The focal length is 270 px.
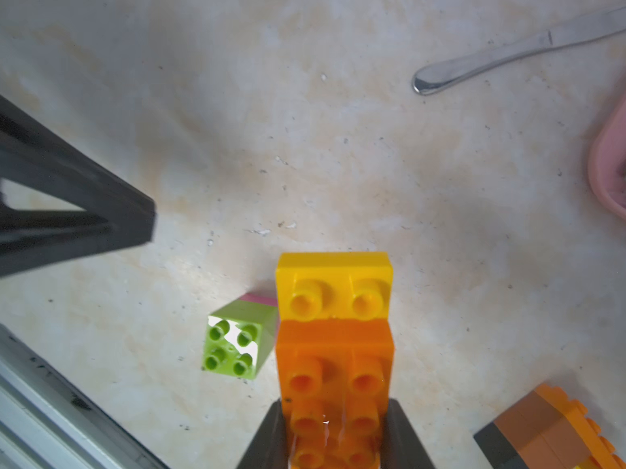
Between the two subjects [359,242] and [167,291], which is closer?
[359,242]

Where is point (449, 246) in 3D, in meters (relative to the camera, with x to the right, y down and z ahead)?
(0.102, 0.009, 0.194)

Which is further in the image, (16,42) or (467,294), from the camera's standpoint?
(16,42)

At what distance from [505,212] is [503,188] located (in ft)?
0.05

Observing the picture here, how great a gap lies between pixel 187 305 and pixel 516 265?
25.3 cm

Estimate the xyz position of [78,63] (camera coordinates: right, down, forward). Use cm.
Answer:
(-17.4, -11.9, 22.9)

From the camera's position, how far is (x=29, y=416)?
0.776 ft

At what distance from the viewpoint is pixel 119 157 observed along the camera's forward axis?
22.6 cm

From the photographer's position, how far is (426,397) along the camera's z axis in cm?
19.7

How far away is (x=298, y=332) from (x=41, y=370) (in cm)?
28.2

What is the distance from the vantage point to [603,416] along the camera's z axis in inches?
7.06

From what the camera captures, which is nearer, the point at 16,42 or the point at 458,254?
the point at 458,254

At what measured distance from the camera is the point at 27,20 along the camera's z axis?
0.765 ft

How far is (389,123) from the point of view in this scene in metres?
0.20

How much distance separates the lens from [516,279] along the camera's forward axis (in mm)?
187

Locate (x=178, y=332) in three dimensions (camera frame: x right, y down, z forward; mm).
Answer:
(-105, 73, 223)

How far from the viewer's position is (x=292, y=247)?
0.686 feet

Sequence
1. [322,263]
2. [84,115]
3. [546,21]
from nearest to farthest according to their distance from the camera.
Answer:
[322,263] → [546,21] → [84,115]

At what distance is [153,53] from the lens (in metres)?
0.22

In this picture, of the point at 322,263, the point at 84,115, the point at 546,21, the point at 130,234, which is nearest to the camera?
the point at 322,263

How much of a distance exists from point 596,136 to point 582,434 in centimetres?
18.9

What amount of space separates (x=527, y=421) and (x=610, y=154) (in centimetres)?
18.0
